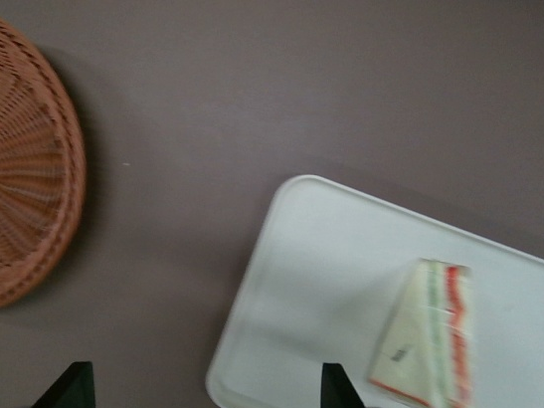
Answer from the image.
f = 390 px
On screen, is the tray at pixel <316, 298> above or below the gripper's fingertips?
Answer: above
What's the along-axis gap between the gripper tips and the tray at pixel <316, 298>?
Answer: 22.5 cm
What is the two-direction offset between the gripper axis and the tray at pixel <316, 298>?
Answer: 9.2 cm right and 4.0 cm down
